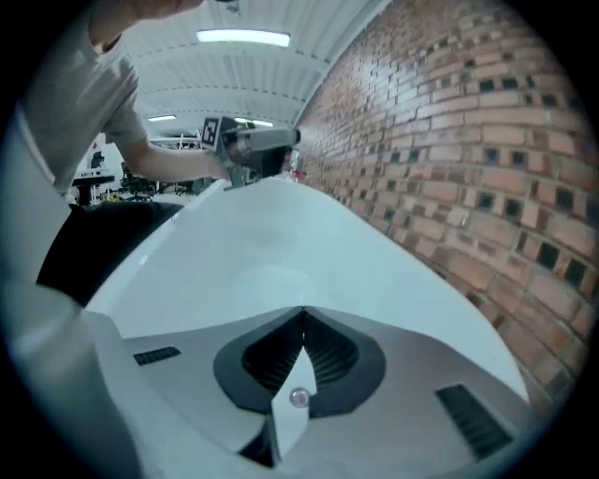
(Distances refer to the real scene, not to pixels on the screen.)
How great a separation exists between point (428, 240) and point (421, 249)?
3.5 cm

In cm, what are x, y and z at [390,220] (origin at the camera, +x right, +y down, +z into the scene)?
(35.4, -7.0, 50.4)

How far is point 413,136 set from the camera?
1.248ft

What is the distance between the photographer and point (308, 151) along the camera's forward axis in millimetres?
1701

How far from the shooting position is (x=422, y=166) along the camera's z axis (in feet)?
1.193

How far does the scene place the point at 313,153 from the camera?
149.9 cm

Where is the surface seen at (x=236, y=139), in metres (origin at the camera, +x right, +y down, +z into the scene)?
(-0.108, -0.162, 0.194)

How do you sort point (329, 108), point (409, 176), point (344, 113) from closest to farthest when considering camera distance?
point (409, 176), point (344, 113), point (329, 108)

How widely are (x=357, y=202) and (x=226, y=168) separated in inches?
25.81

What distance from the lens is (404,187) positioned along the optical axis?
0.441 m

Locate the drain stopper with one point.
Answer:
[298, 397]

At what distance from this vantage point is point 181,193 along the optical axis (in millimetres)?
3520

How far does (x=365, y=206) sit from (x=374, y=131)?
15.73 inches

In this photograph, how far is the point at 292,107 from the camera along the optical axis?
9.115 feet

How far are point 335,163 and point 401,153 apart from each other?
596 mm

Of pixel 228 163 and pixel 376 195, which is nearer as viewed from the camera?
pixel 228 163

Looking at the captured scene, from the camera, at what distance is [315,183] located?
1.361 metres

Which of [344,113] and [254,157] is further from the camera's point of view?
[344,113]
